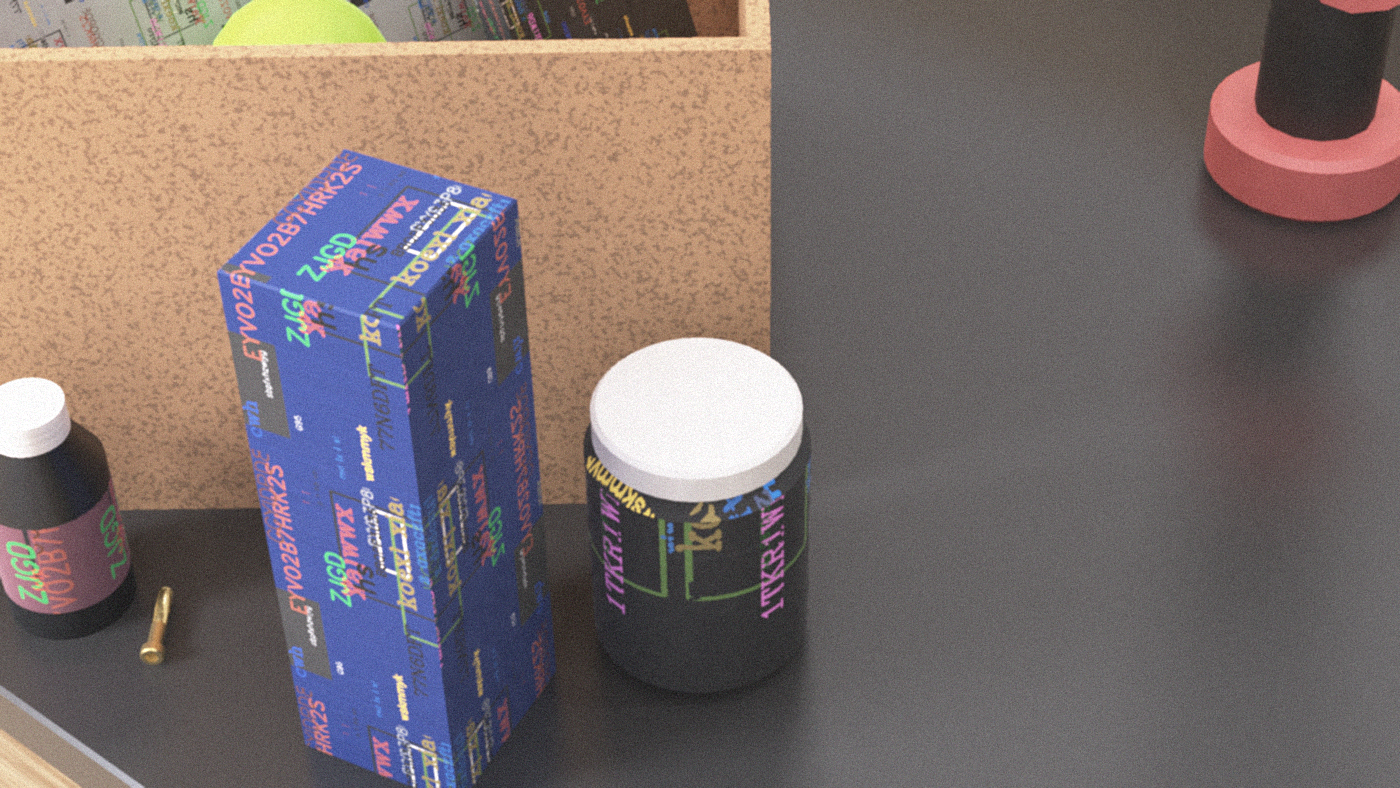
The distance from the camera to the box @ (397, 464) is seven hundred seventy-five millimetres.
The camera sees the jar @ (698, 514) at a depth of eight hundred fifty-five millimetres.
The distance between the lens and point (114, 264) is nine hundred nineteen millimetres.
The range from the camera to the bottle @ (58, 519) is nine hundred eight millimetres.
The camera sees the bolt @ (158, 629) at a depth of nine hundred forty-one millimetres.
